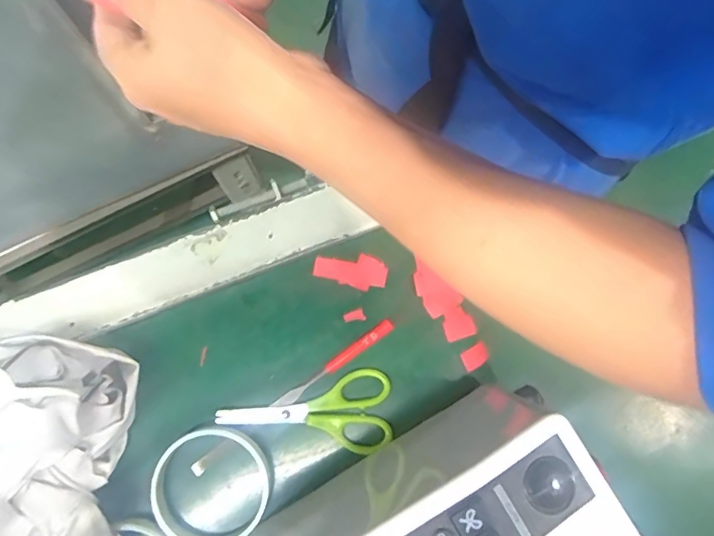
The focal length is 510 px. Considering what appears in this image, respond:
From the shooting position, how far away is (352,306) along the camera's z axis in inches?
16.05

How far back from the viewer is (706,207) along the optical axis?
175 mm

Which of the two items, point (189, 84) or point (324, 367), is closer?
point (189, 84)

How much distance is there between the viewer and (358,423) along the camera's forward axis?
390 millimetres

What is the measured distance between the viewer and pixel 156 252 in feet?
1.34

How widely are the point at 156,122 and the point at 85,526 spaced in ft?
0.91

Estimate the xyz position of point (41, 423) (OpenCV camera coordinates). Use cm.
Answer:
(-19.0, 9.3, 30.8)

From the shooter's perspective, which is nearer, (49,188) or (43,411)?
(43,411)

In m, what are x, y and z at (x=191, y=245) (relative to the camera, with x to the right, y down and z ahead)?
(-0.132, -0.018, 0.409)

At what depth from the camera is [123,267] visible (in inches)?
15.96

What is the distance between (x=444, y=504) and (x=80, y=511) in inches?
9.87

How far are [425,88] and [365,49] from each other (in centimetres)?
5.7

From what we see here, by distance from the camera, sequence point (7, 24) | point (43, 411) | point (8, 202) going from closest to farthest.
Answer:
point (7, 24)
point (43, 411)
point (8, 202)

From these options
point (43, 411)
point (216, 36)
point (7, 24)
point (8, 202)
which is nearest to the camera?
point (216, 36)

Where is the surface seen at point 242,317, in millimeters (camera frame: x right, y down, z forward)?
(-92, 40, 411)

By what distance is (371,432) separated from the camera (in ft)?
1.28

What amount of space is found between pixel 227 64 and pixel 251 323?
0.26 meters

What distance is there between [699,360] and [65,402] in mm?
335

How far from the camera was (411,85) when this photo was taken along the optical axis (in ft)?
1.12

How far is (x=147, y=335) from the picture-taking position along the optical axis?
0.40 m

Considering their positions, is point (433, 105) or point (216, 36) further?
point (433, 105)

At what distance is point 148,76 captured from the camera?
188 mm

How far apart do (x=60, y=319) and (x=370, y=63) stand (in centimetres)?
30.2
